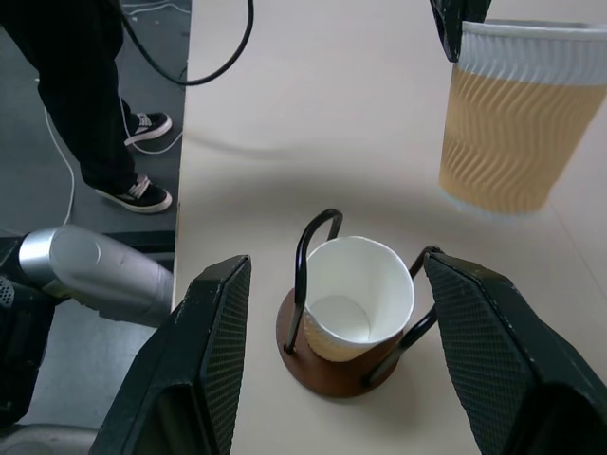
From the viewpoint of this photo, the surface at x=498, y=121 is 175 millimetres away.
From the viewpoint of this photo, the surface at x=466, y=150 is 197 millimetres away.
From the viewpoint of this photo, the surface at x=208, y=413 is 62 millimetres away.
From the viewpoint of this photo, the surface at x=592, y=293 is 357 millimetres away.
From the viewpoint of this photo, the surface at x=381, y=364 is 273 millimetres away.
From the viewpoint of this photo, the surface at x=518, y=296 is 74 millimetres away.
